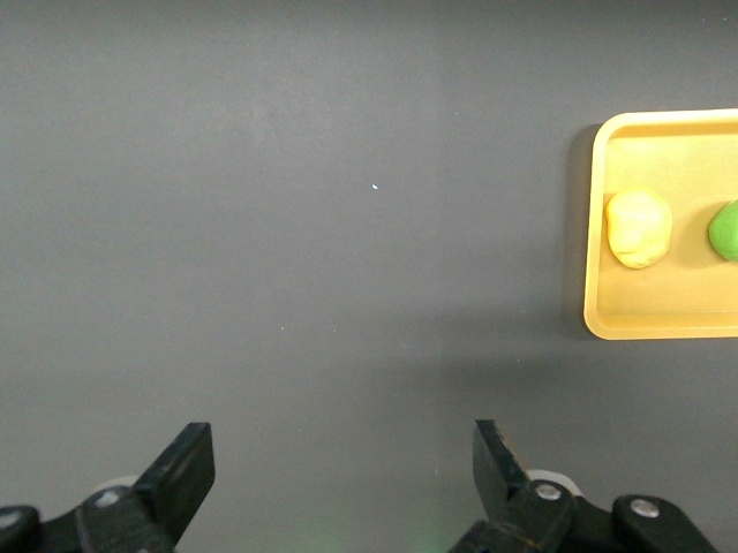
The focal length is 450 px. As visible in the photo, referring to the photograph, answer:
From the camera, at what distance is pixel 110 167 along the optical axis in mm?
547

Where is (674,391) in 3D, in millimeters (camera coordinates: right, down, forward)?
(396, 144, 582)

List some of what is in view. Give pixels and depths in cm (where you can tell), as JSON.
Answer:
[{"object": "apple", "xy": [724, 229]}, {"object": "tray", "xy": [594, 277], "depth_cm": 53.2}, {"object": "potato", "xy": [638, 229], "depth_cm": 49.5}]

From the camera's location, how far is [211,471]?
5.97 inches

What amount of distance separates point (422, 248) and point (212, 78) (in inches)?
12.65

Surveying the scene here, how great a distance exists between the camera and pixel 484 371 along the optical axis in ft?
1.92

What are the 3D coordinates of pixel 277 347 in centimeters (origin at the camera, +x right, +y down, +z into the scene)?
(-12.5, 8.6, 58.6)

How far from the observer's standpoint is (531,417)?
595mm

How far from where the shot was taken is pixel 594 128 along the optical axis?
0.52m

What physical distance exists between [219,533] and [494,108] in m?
0.69

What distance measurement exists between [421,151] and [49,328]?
1.768 ft

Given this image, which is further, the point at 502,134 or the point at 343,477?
the point at 343,477

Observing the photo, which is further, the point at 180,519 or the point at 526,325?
the point at 526,325

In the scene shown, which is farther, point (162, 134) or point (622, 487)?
point (622, 487)

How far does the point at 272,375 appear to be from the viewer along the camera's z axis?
1.947ft

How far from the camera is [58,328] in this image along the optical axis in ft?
1.93

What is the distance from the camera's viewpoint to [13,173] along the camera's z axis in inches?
21.72

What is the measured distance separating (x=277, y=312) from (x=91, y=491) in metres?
0.39
